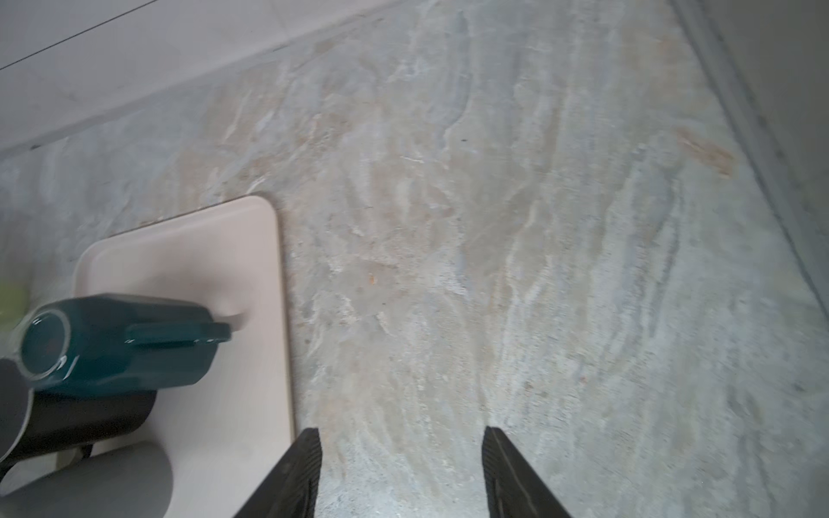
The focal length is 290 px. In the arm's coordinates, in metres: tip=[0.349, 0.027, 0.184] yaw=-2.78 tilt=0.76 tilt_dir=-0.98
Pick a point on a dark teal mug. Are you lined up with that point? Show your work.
Dark teal mug: at (102, 344)
Going straight down, the gripper lands at: (443, 389)
Offset right in the image ≈ -0.244 m
Offset up in the image ≈ 0.033 m
Image right, in the arm's axes = (cos(yaw), sin(yaw)) = (cos(-2.78), sin(-2.78)) = (-0.935, -0.354)
Image up, in the arm's axes = (-sin(yaw), cos(yaw)) = (0.354, -0.935)
Move = offset right × image right + offset up × image up = -0.244 × (-0.935, -0.354) + 0.033 × (0.354, -0.935) = (0.240, 0.056) m
Target = tip + move = (0.349, 0.027) + (0.240, 0.056) = (0.589, 0.083) m
Distance to move = √(0.240² + 0.056²) = 0.246 m
Lined up (within 0.02 m)? 0.246 ≥ 0.02, so no
